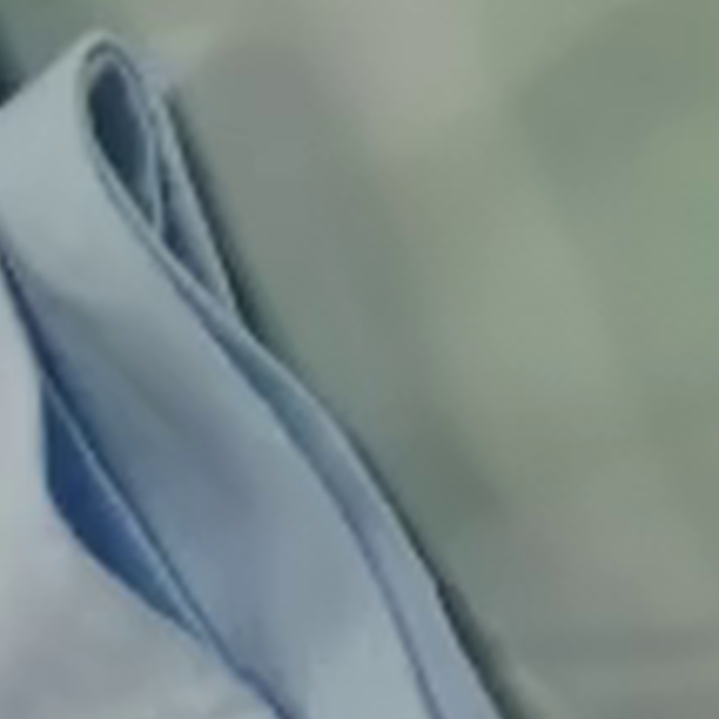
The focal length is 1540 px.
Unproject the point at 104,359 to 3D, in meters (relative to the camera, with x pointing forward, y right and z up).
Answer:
(0.197, -0.032, 0.000)

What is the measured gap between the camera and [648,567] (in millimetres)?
162

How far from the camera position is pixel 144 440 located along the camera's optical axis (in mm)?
198

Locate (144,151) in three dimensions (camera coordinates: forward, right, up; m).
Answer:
(0.188, -0.026, 0.024)

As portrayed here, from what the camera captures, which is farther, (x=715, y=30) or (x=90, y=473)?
(x=90, y=473)

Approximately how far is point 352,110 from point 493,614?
0.191ft

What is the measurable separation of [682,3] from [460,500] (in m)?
0.06

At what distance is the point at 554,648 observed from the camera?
17.1 centimetres

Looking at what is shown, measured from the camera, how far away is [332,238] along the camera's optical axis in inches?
7.02

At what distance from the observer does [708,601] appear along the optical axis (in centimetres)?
15.9

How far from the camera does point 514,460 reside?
0.17 meters

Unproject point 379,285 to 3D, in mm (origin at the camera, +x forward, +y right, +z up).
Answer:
(176, 2, 8)

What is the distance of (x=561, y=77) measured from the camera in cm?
16.0

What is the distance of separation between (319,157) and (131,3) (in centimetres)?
3.2

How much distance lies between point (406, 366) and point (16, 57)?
67 mm

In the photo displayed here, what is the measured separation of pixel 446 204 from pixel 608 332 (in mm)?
23

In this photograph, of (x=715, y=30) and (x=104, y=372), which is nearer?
(x=715, y=30)

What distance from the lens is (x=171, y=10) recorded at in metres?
0.19

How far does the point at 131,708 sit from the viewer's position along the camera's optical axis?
8.21 inches

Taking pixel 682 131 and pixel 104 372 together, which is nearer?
pixel 682 131
